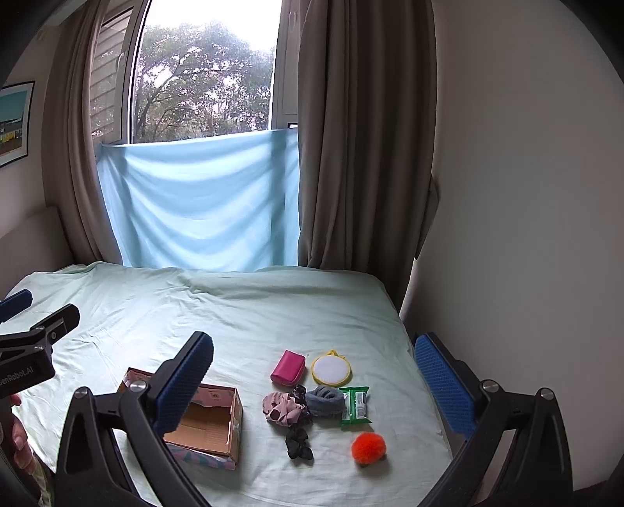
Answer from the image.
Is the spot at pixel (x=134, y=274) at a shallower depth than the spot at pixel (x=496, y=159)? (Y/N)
N.

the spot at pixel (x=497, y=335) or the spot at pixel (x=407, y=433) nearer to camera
The spot at pixel (x=407, y=433) sits closer.

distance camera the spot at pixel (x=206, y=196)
That's 109.1 centimeters.

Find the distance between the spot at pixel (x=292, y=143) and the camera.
Roughly 100.5 centimeters from the viewpoint.

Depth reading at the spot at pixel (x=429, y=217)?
Depth: 95.1 centimeters.

